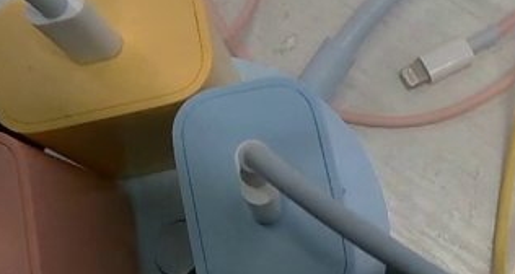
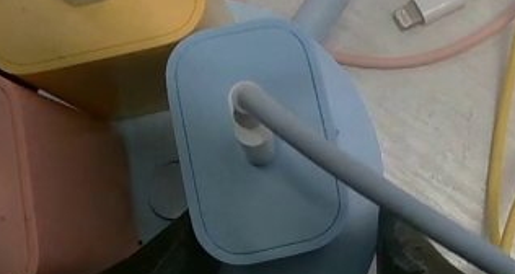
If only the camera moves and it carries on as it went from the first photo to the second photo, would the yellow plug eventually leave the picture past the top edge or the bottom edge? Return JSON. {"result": "the top edge"}
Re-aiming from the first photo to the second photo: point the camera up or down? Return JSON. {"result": "down"}
